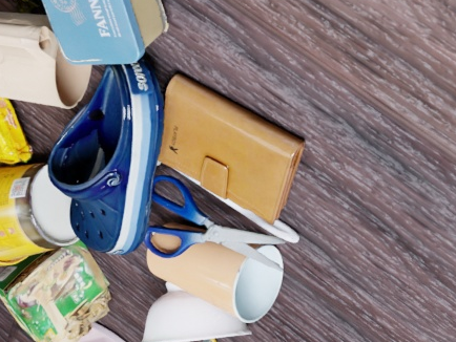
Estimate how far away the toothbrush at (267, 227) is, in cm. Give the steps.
Edges: (184, 176), (297, 232)
Real size across the line of sight ≈ 12.1 cm
Apparent size = √((297 − 184)² + (232 − 176)²) = 126 px
Focal length ≈ 960 px
Distance = focal length × real size / apparent size = 960 × 12.1 / 126 = 92.2 cm
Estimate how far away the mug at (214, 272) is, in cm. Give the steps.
Edges: (146, 264), (282, 280)
Real size across the line of sight ≈ 13.6 cm
Apparent size = √((282 − 146)² + (280 − 264)²) = 137 px
Distance = focal length × real size / apparent size = 960 × 13.6 / 137 = 95.3 cm
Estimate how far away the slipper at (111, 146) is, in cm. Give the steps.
Edges: (121, 64), (93, 250)
Real size across the line of sight ≈ 18.1 cm
Apparent size = √((121 − 93)² + (250 − 64)²) = 188 px
Distance = focal length × real size / apparent size = 960 × 18.1 / 188 = 92.4 cm
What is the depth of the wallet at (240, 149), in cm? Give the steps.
Edges: (164, 114), (292, 183)
Real size across the line of sight ≈ 13.1 cm
Apparent size = √((292 − 164)² + (183 − 114)²) = 145 px
Distance = focal length × real size / apparent size = 960 × 13.1 / 145 = 86.7 cm
